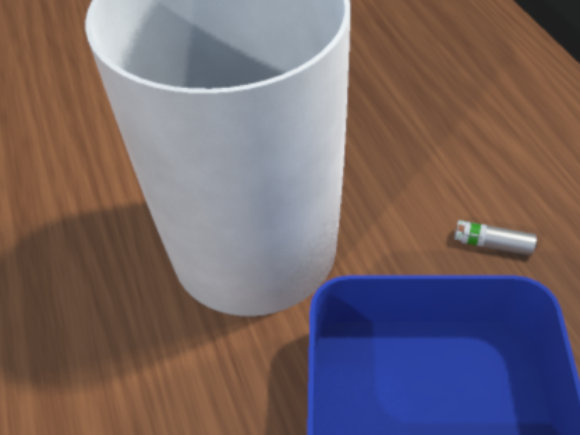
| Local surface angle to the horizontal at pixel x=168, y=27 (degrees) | 90 degrees |
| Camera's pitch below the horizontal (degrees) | 50 degrees |
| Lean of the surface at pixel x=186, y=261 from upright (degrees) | 3 degrees |
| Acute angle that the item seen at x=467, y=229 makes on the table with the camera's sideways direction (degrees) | 16 degrees |
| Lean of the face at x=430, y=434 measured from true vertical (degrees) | 90 degrees |
